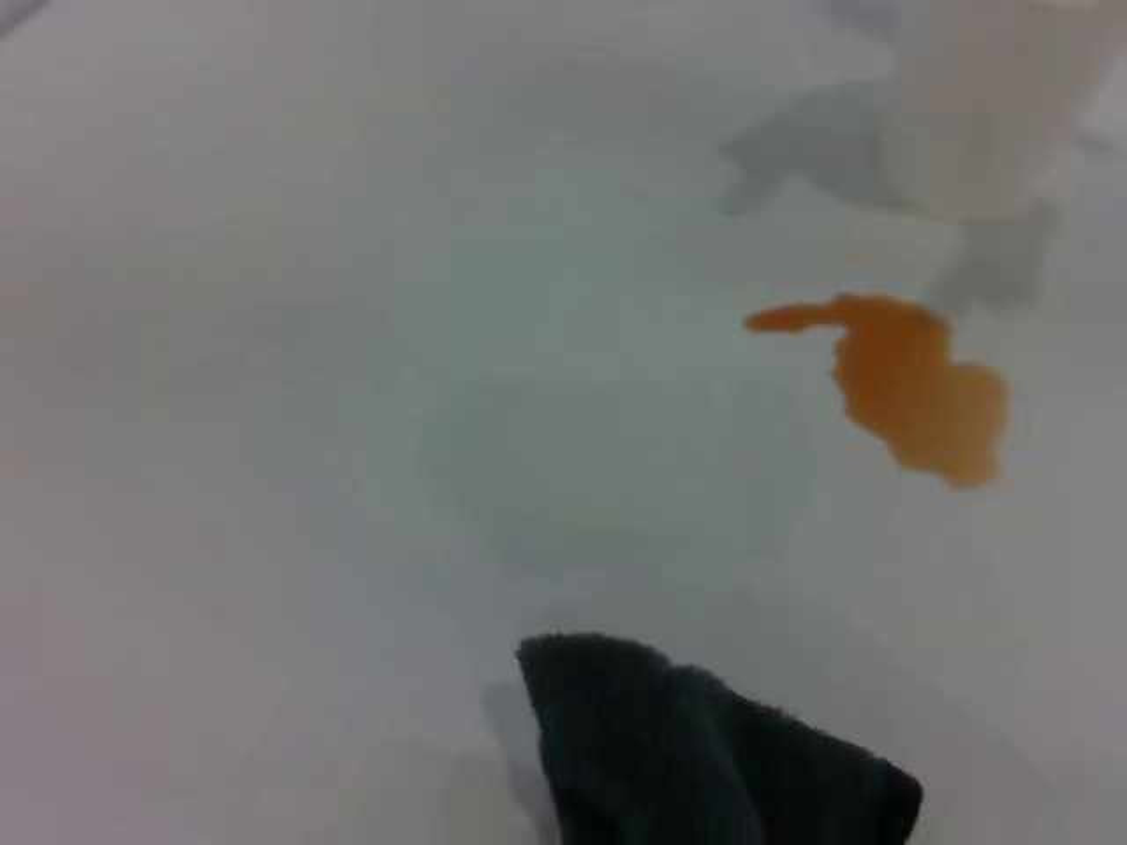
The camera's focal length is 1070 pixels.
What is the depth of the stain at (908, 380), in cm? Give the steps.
Real size ≈ 6.7 cm
Endpoints: (824, 304), (997, 459)
Size in pixels = √((997 - 824)² + (459 - 304)²) = 232 px
Distance = focal length · real size / size in pixels = 1070 · 6.7 / 232 = 30.9 cm
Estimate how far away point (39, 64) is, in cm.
37.7
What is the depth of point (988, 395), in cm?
29.8
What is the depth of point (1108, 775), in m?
0.228
